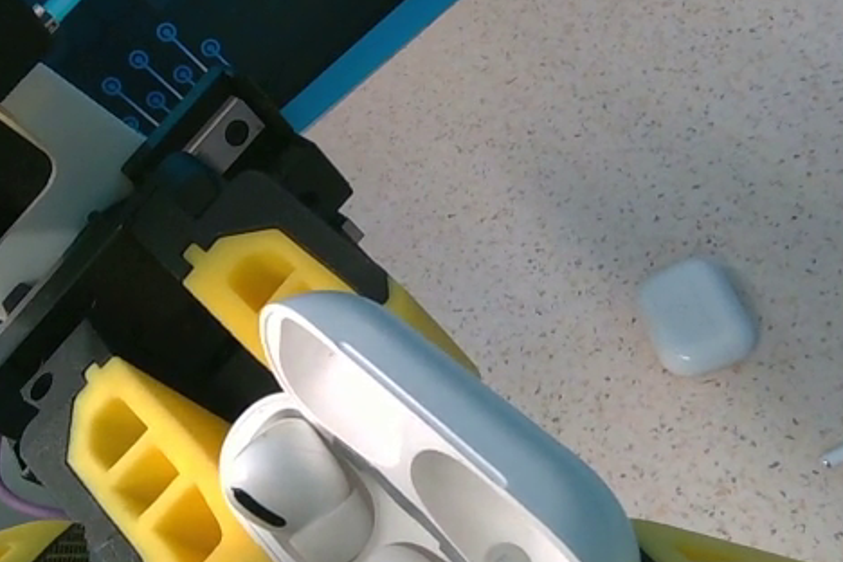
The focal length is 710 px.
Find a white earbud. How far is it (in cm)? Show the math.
Pixel: (289, 483)
Edge pixels: (252, 441), (352, 559)
Span in the image = sqrt((352 - 252)^2 + (559 - 441)^2) = 155 px
Actual span: about 2.0 cm
Depth = focal length * actual span / span in the image = 710 * 2.0 / 155 = 9.2 cm
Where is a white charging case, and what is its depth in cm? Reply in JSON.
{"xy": [469, 483], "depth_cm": 7.8}
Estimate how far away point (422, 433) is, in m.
0.081
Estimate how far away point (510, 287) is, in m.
0.441
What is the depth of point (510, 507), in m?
0.074
